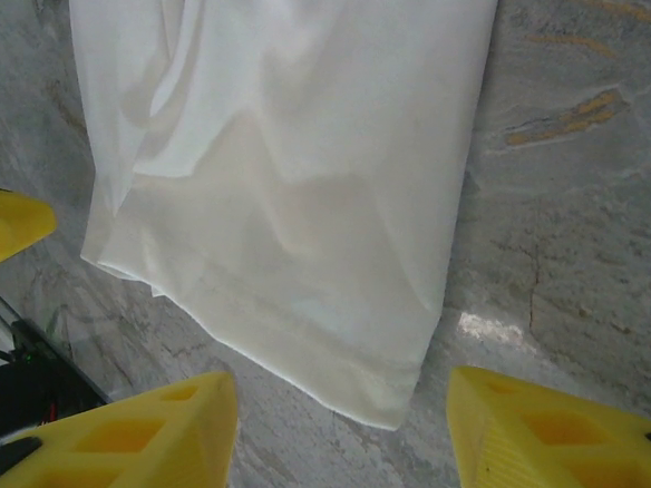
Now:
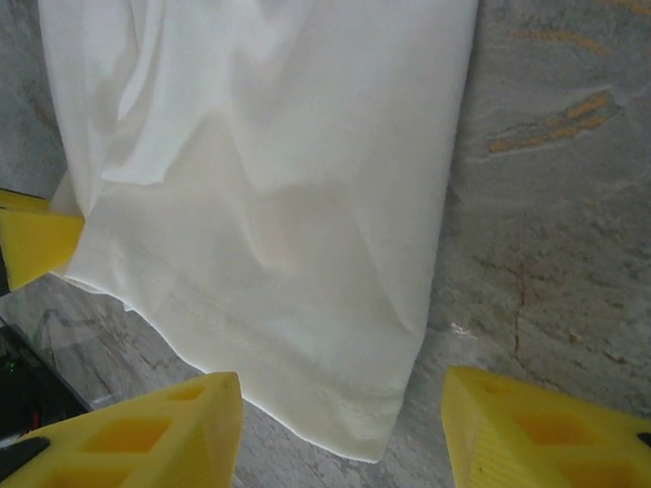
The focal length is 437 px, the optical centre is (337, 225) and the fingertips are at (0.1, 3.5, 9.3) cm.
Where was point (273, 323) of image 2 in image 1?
[299, 303]
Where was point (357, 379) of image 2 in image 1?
[378, 353]
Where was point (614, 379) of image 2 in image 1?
[620, 347]
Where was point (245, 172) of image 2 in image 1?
[275, 165]
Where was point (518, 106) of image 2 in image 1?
[534, 103]
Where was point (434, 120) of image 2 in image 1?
[455, 117]
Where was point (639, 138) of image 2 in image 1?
[643, 131]
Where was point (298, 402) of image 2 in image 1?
[324, 379]
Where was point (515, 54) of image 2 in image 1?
[531, 56]
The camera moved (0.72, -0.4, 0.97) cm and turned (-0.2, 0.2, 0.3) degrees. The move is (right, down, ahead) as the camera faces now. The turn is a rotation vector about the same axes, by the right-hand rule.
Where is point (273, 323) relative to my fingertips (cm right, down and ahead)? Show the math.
In image 1: (299, 303)
Lens distortion: small
With the camera's turn undone = (299, 303) rotated by (0.2, -0.2, -0.3) degrees = (298, 302)
Disparity in x = 298 - 273 = 25 px
Pixels from centre = 298 - 337 = -39 px
Depth = (focal length * move right - pixels from centre * move ahead) / disparity = (437 * 0.72 - (-39) * 0.97) / 25 = (314.64 - (-37.83)) / 25 = 352.47 / 25 = 14.1 cm
Right of the camera = (x - centre x) * depth / focal length = (273 - 337) * 14.1 / 437 = -2.1 cm
Down from the camera = (y - centre y) * depth / focal length = (323 - 225) * 14.1 / 437 = 3.2 cm
Offset = (right, down, depth) - fingertips = (-2.1, 3.2, 14.1) - (0.1, 3.5, 9.3) = (-2.2, -0.3, 4.8) cm
Between the fingers? no
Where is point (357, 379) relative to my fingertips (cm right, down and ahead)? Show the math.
In image 1: (378, 353)
Lens distortion: small
With the camera's turn undone = (378, 353) rotated by (0.2, -0.2, -0.3) degrees = (377, 351)
Disparity in y = 351 - 379 = -28 px
Pixels from centre = 351 - 225 = 126 px
Depth = (focal length * move down - pixels from centre * move ahead) / disparity = (437 * (-0.4) - 126 * 0.97) / (-28) = (-174.8 - 122.22) / (-28) = -297.02 / (-28) = 10.6 cm
Right of the camera = (x - centre x) * depth / focal length = (357 - 337) * 10.6 / 437 = 0.5 cm
Down from the camera = (y - centre y) * depth / focal length = (379 - 225) * 10.6 / 437 = 3.7 cm
Offset = (right, down, depth) - fingertips = (0.5, 3.7, 10.6) - (0.1, 3.5, 9.3) = (0.4, 0.2, 1.3) cm
Between the fingers? maybe
